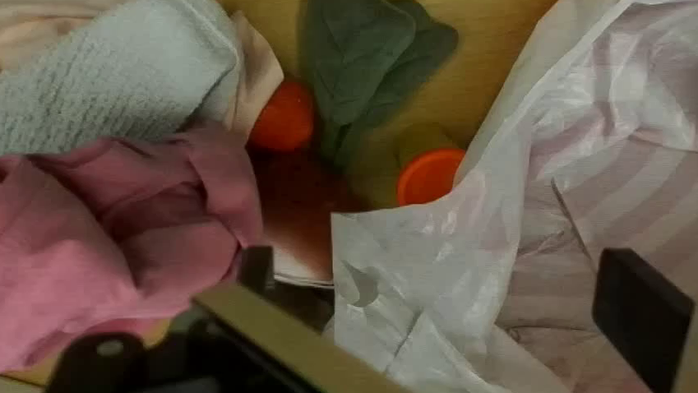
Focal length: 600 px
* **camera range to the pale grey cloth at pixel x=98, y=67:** 27 cm.
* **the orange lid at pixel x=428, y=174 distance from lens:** 34 cm.
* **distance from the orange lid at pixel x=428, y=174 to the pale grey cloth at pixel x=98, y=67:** 18 cm.
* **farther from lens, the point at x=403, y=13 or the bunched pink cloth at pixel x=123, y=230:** The point at x=403, y=13.
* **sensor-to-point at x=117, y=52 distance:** 27 cm.
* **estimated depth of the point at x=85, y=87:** 28 cm.
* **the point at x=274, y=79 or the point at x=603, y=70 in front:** The point at x=274, y=79.
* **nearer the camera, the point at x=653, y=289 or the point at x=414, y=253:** The point at x=653, y=289.
